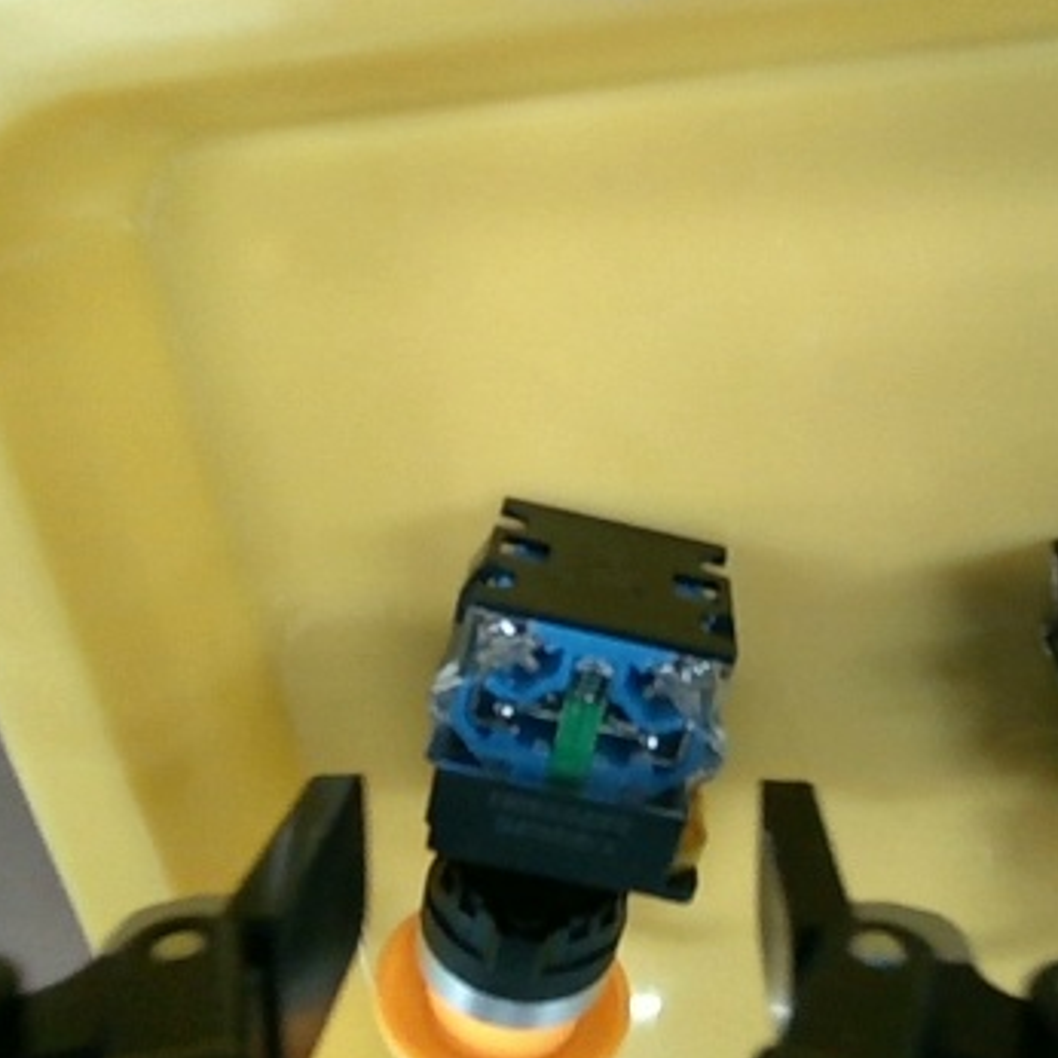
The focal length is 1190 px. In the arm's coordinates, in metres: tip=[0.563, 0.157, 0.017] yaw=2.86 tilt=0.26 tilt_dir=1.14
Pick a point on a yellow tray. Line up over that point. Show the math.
Yellow tray: pixel (891, 209)
Where the gripper would land: (571, 845)
Gap right in the picture ~ 0.042 m
Gap up in the picture ~ 0.085 m
Picture right, in the arm's axes = (cos(yaw), sin(yaw)) = (cos(2.86), sin(2.86)) = (-0.961, 0.278)
Picture up, in the arm's axes = (-sin(yaw), cos(yaw)) = (-0.278, -0.961)
Move = gap right * picture right + gap up * picture up = 0.042 * (-0.961, 0.278) + 0.085 * (-0.278, -0.961) = (-0.064, -0.070) m
New position = tip + move = (0.563, 0.157) + (-0.064, -0.070) = (0.499, 0.087) m
Distance to move = sqrt((-0.064)**2 + (-0.070)**2) = 0.095 m
Lined up before moving (within 0.02 m)? 0.095 >= 0.02, so no
